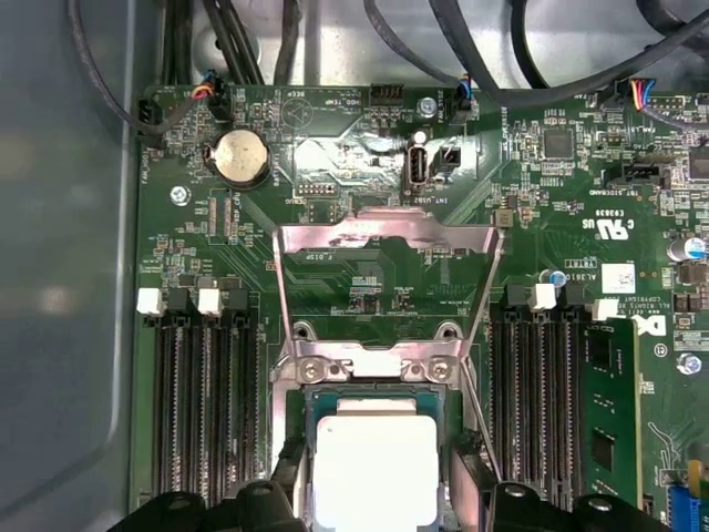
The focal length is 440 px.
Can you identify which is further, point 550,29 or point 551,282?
point 550,29

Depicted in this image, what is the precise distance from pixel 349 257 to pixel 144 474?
11.0 cm

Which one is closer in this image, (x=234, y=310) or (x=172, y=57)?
(x=234, y=310)

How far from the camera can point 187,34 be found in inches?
7.39

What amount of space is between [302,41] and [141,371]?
150 millimetres

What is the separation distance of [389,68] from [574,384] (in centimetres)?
14.6

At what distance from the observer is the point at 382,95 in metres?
0.169

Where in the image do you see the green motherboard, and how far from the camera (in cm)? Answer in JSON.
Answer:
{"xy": [334, 166], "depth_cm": 17.0}

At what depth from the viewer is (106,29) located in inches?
5.88

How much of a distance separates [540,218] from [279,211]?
101 mm

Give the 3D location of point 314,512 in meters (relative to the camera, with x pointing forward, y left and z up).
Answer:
(0.149, 0.013, -0.082)

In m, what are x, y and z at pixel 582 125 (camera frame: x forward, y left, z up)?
(0.173, -0.091, 0.058)

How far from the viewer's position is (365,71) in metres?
0.186

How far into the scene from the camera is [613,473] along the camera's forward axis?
143 millimetres

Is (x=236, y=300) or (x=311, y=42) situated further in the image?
(x=311, y=42)

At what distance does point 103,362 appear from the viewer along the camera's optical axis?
14.9 cm

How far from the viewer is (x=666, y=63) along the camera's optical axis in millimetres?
187

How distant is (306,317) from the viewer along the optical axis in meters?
0.166
